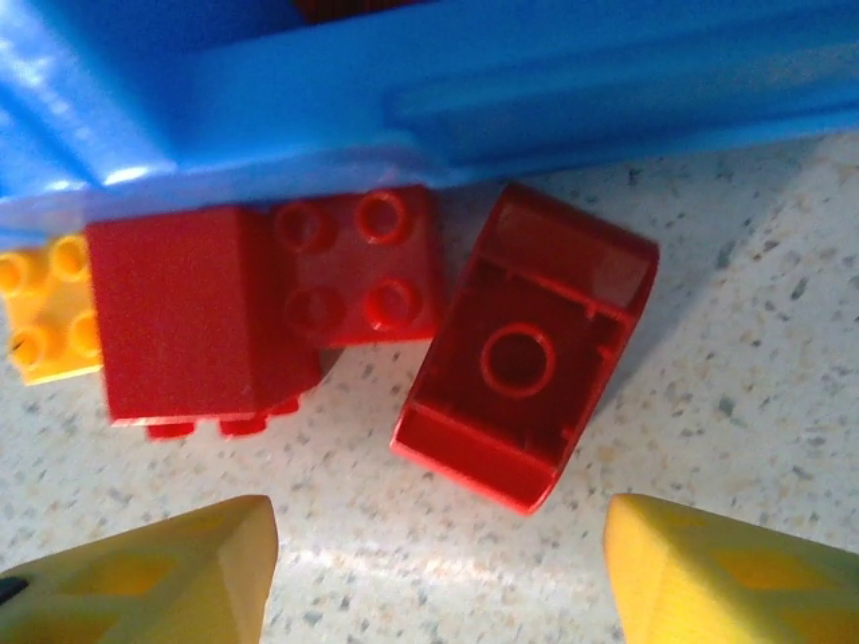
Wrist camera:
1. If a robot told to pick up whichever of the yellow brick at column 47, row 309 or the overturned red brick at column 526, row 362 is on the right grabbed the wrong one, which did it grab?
the yellow brick
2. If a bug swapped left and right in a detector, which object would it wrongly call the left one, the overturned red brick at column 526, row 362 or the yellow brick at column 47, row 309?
the overturned red brick
